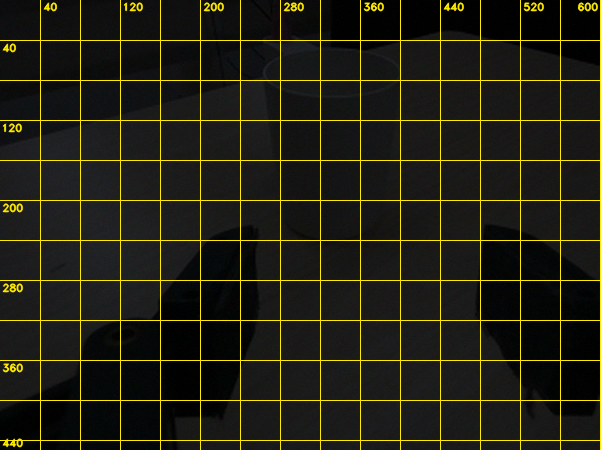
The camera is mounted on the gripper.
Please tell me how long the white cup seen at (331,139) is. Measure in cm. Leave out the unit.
11
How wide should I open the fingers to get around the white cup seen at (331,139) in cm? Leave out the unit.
7
